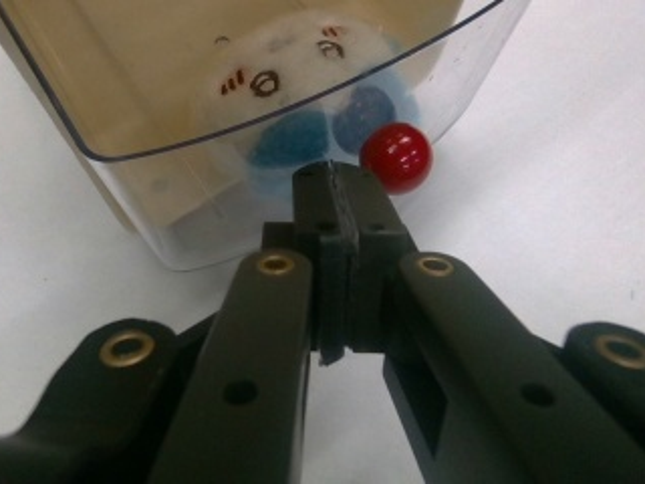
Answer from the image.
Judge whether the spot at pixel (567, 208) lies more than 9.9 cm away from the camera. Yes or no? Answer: yes
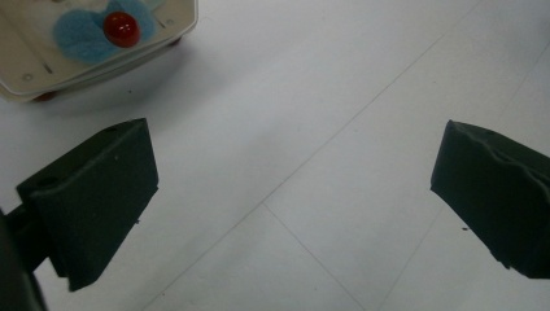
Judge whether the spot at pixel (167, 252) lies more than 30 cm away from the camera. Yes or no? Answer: no
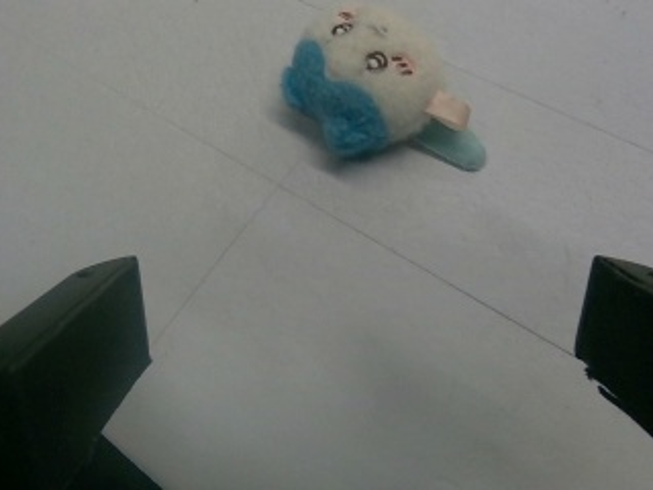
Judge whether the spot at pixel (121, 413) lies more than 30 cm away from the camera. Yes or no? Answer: no
